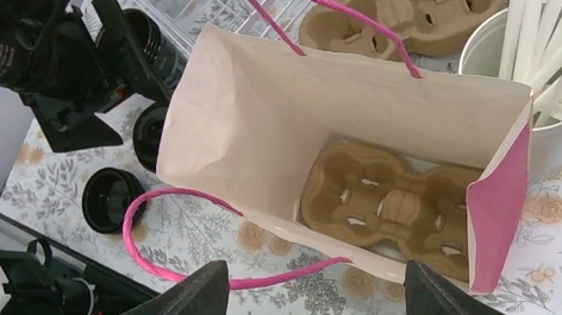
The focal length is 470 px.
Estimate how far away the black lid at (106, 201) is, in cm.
65.8
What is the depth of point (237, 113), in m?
0.355
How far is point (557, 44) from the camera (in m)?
0.345
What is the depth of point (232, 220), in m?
0.586
